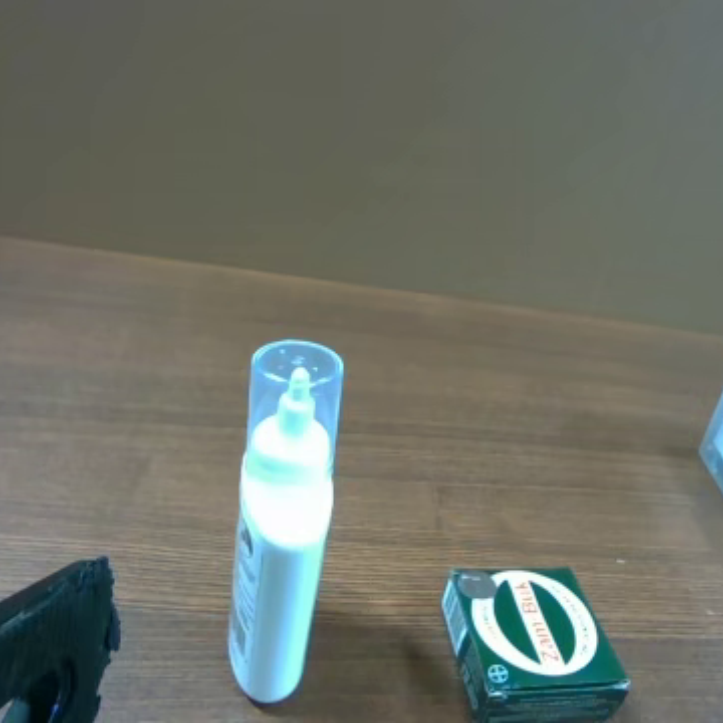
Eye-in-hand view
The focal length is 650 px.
Q1. Which edge of the bottle located at (296, 380), left or right as the camera sees it, should a person grab to hold it at the end farthest from the gripper?
A1. Left.

Q2. In the camera image, does the bottle located at (296, 380) fail to be on the gripper's left?
A2. No.

